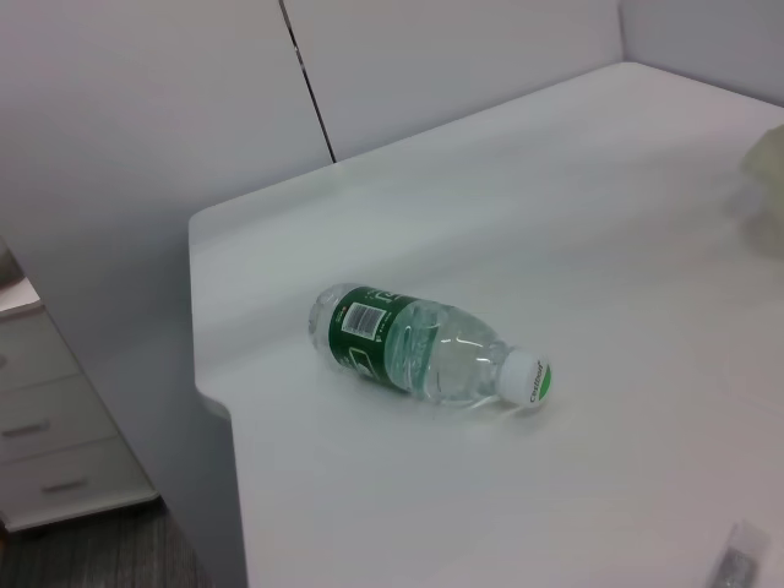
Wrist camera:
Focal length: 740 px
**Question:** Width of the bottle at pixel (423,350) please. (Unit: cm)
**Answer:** ~6.2 centimetres

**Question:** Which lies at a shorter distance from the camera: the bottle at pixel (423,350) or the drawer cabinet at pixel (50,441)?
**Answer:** The bottle

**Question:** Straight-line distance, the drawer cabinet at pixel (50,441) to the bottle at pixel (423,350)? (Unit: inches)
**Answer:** ~49.7 inches

